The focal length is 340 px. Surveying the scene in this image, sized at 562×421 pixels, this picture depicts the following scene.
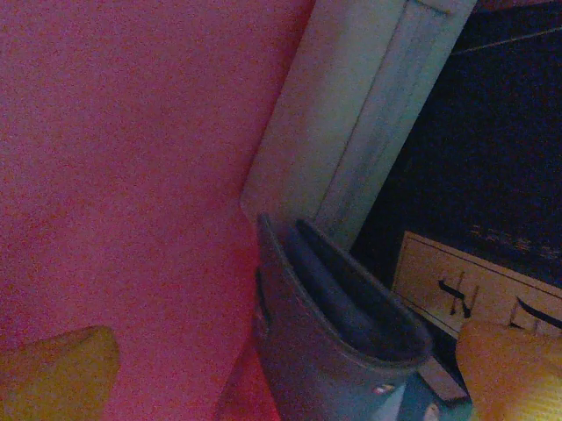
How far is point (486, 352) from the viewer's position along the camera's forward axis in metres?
0.082

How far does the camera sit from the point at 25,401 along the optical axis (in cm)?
6.2

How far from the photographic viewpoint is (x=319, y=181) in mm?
130

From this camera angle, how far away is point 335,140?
0.125 metres

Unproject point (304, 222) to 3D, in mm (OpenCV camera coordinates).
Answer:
(8, 5, 130)

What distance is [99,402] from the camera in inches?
3.37

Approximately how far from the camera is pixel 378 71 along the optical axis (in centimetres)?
11.6

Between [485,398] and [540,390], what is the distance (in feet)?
0.068

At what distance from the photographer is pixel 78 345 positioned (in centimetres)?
7.8

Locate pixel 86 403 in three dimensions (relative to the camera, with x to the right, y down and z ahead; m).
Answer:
(-0.047, 0.046, 0.080)

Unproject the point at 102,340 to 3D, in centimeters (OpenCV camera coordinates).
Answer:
(-4.6, 3.3, 8.7)

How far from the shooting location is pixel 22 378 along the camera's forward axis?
0.064m

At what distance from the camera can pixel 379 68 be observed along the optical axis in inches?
4.56
